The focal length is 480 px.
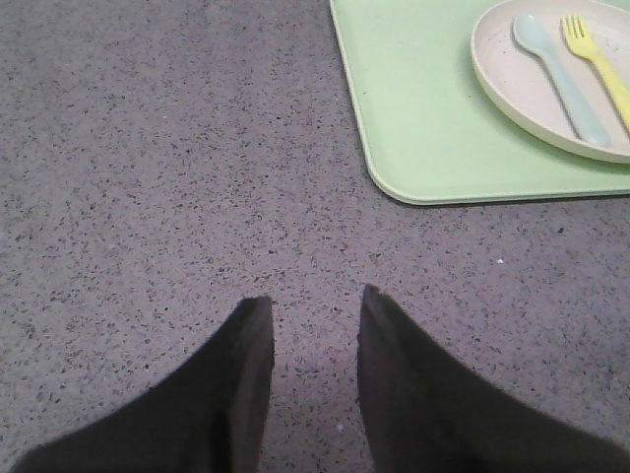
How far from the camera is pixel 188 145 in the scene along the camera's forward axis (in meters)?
0.342

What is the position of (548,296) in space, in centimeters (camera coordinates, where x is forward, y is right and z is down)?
(29.4, 14.1, 4.9)

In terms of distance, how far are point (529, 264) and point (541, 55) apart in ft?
0.675

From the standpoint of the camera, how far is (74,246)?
0.951 ft

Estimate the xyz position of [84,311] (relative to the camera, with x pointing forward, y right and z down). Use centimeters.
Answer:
(26.7, -12.7, 5.3)

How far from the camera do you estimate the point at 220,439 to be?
0.232 feet

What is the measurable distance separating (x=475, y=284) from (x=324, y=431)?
12.6 centimetres

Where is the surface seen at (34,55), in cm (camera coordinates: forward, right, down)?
(38.4, -22.2, -12.5)

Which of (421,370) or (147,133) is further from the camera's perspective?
(147,133)

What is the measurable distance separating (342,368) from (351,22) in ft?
1.035

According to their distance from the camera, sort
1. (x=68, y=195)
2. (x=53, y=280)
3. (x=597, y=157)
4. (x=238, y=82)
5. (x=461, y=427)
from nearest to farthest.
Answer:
(x=461, y=427), (x=53, y=280), (x=68, y=195), (x=597, y=157), (x=238, y=82)

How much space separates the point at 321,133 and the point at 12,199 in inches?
8.20

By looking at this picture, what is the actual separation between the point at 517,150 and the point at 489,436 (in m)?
0.334

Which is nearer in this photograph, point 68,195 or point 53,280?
point 53,280

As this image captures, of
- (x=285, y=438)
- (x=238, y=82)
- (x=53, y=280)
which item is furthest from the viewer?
(x=238, y=82)

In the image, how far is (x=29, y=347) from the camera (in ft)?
0.834

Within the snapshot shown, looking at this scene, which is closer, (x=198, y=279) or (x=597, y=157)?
(x=198, y=279)

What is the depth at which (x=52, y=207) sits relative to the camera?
0.305m

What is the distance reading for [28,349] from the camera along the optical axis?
0.254m

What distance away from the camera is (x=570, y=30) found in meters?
0.441

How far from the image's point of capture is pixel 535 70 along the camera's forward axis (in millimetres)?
413

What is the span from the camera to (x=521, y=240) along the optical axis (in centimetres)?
31.6

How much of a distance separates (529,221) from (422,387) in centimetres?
28.2
